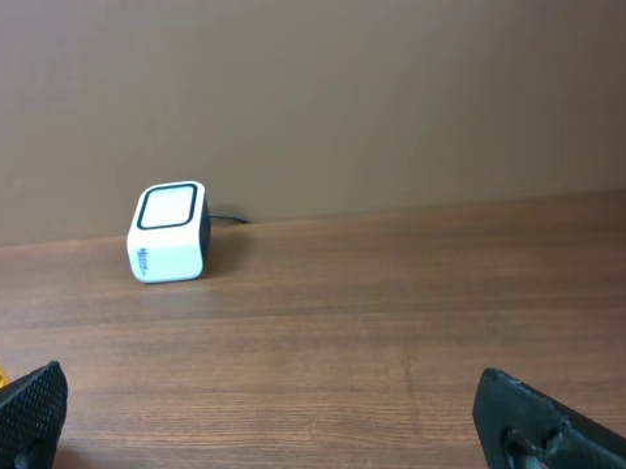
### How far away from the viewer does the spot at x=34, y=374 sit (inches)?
Approx. 3.1 in

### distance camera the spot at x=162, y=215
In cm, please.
Approx. 51.2 cm

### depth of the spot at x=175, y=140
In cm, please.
Approx. 58.5 cm

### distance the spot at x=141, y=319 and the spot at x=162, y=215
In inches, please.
Approx. 5.4 in

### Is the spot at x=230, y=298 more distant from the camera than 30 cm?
Yes

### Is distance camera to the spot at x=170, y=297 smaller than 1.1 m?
Yes

